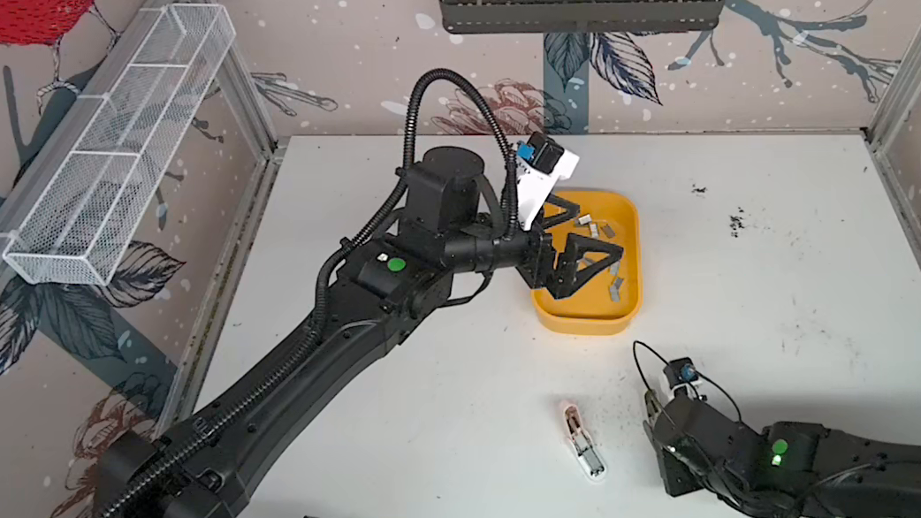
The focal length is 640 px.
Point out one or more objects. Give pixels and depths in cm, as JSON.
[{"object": "white wire mesh shelf", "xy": [123, 129], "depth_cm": 81.5}]
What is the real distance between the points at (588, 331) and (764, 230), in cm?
36.6
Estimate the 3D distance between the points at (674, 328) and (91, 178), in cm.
79.8
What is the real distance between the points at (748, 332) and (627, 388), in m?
0.21
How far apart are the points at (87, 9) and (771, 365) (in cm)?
104.4
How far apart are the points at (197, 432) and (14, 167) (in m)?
0.49
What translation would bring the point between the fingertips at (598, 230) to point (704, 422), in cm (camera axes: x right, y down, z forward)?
10.0, 18.8, -7.1
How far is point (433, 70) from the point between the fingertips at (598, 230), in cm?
26.1
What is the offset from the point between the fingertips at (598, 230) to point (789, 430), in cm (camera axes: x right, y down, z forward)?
17.4, 18.7, -9.8
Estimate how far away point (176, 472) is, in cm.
41.2
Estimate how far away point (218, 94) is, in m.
1.13
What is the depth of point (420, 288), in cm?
55.2
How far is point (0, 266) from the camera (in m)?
0.63
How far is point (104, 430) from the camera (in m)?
0.83
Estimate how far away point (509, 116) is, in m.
1.25
